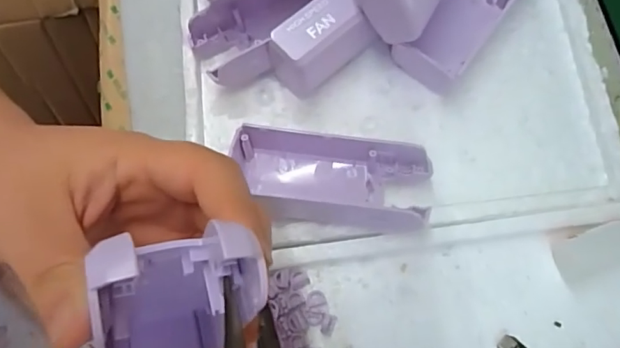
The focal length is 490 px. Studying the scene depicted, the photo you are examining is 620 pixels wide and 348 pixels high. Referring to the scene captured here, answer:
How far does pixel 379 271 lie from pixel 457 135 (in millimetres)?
95

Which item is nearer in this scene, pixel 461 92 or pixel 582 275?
pixel 582 275

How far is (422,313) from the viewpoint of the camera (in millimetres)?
262

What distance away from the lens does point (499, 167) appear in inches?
11.26

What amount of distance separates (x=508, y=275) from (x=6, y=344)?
0.777ft

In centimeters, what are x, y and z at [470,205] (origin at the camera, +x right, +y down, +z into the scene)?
(9.1, 1.8, 27.3)

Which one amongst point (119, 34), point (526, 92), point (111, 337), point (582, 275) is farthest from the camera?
point (119, 34)

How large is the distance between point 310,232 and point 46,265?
0.454ft

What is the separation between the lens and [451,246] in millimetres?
274

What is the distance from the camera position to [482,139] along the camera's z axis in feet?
0.954

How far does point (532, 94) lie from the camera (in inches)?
11.73

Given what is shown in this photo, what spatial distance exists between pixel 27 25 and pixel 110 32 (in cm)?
20.5

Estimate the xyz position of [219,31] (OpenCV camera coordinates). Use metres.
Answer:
(-0.056, -0.088, 0.311)

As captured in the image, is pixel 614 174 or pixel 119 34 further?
pixel 119 34

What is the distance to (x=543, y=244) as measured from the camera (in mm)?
270

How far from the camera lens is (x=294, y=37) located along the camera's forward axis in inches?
10.59

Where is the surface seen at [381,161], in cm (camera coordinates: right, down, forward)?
(4.1, -0.7, 28.0)

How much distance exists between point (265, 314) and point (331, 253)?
5.09 inches

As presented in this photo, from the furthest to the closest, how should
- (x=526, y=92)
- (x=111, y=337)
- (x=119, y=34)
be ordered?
(x=119, y=34) → (x=526, y=92) → (x=111, y=337)

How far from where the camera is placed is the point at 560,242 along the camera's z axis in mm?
268

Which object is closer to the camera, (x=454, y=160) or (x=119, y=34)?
(x=454, y=160)

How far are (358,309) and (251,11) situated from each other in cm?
19.5

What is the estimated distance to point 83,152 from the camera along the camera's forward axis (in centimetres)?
18.7
